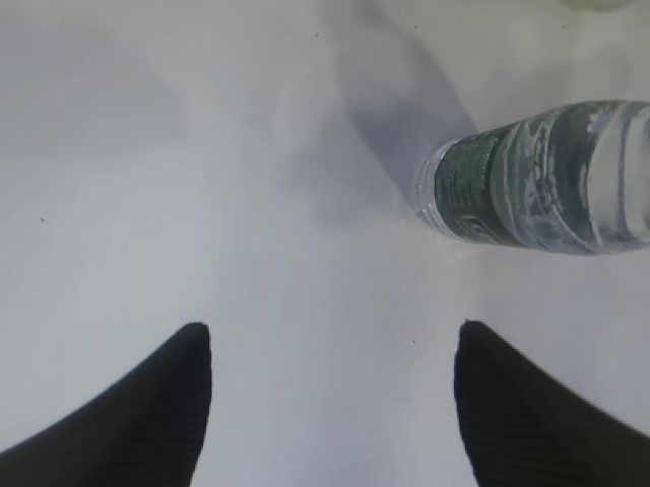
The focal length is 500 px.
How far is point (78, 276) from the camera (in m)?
0.242
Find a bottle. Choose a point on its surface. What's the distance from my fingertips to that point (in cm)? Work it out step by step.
Where the fingertips would meet: pixel (334, 358), depth: about 12.0 cm
Bottle: pixel (547, 177), depth: about 17.6 cm
Forward = object depth - fingertip depth = 17.6 - 12.0 = 5.6 cm
Right of the fingertips: about 7.6 cm
Down from the fingertips: about -4.9 cm
Straight-line distance = sqrt(forward^2 + right^2 + down^2) = sqrt(5.6^2 + 7.6^2 + (-4.9)^2) = 10.6 cm
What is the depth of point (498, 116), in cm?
28.8
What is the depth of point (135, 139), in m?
0.246
